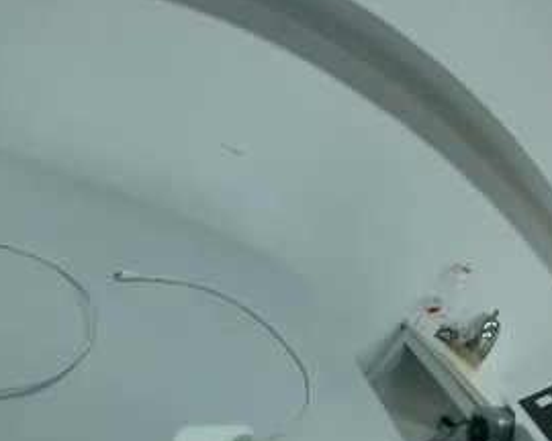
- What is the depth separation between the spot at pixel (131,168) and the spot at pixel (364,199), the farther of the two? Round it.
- 14 centimeters
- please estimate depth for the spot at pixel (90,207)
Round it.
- 61 centimeters
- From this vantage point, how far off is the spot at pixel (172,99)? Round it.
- 94 centimeters
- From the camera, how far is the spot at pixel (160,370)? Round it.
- 24 centimeters
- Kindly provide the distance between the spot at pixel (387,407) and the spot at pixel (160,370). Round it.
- 141 centimeters
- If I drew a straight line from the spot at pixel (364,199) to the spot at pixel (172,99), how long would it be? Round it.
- 68 centimeters
